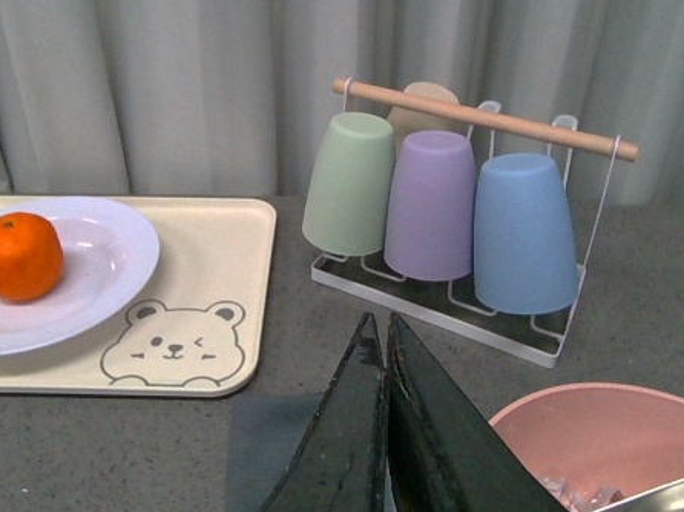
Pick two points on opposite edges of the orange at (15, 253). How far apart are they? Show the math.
Actual span ≈ 7.9 cm
Opposite edges: (3, 215), (31, 299)
Span in the image = √((31 − 3)² + (299 − 215)²) = 89 px
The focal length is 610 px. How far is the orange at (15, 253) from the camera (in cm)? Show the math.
Distance from the camera = focal length × actual span / span in the image = 610 × 7.9 / 89 = 54.1 cm
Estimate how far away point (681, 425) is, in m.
0.34
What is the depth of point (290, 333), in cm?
52.9
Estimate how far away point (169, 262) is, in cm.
61.2
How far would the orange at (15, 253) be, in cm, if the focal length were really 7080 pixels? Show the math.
Distance from the camera = focal length × actual span / span in the image = 7080 × 7.9 / 89 = 628.4 cm
